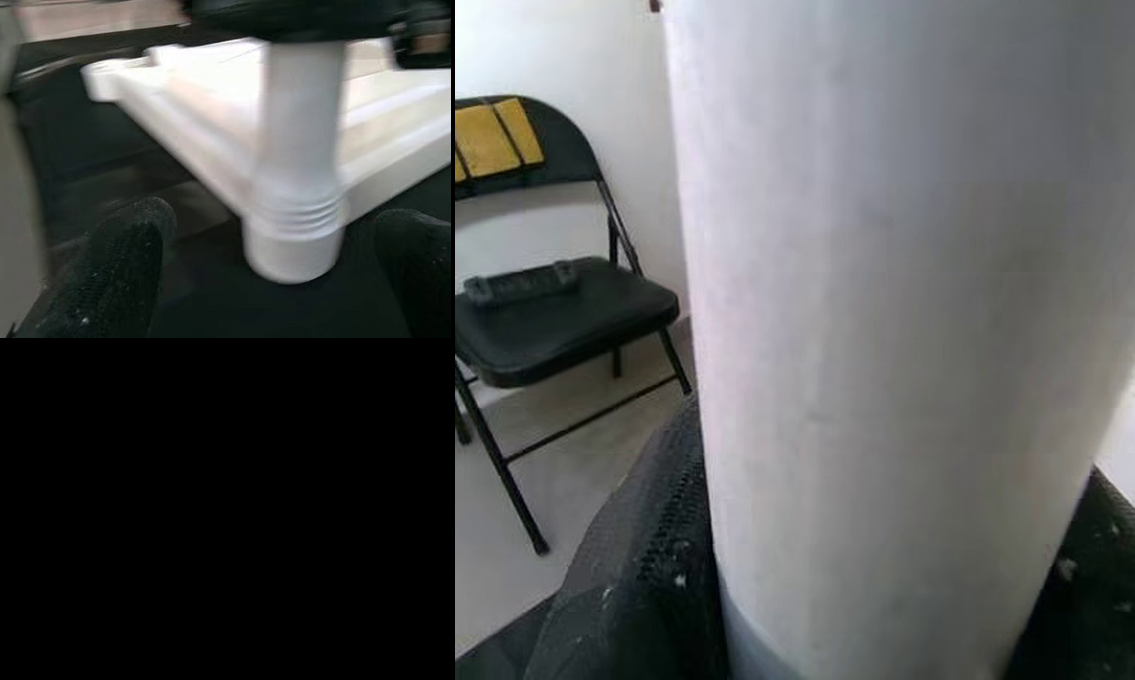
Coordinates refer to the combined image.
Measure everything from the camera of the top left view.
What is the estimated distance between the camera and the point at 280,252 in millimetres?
169

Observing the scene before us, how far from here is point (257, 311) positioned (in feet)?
0.530

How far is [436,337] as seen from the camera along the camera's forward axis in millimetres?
70

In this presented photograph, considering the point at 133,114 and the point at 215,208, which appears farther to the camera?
the point at 133,114

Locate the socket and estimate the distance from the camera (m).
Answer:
(295,234), 0.162 m

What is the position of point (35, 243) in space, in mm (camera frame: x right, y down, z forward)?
(-110, 43, 215)

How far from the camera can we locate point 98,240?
7.5 cm

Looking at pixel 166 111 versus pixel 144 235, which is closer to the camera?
pixel 144 235

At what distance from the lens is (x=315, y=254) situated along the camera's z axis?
0.168m

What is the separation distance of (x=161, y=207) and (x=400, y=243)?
62 mm

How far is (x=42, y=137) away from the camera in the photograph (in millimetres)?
333

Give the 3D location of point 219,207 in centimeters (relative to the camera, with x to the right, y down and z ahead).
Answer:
(-0.4, 2.5, 22.9)

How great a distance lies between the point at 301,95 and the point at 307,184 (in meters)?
0.043

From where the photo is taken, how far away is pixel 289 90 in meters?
0.131

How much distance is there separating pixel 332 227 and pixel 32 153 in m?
0.259

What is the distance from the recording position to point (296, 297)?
0.167m

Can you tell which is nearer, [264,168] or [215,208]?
[264,168]

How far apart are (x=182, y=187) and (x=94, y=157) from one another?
9.1 centimetres
